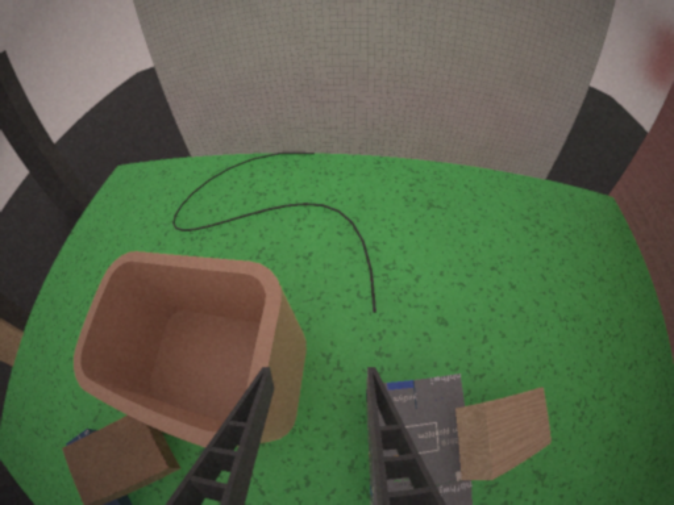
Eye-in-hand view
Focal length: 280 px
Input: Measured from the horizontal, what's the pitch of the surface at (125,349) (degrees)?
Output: 90
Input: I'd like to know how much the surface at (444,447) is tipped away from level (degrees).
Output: 0
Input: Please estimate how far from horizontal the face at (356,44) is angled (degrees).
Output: 90
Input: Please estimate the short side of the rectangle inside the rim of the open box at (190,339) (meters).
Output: 0.088
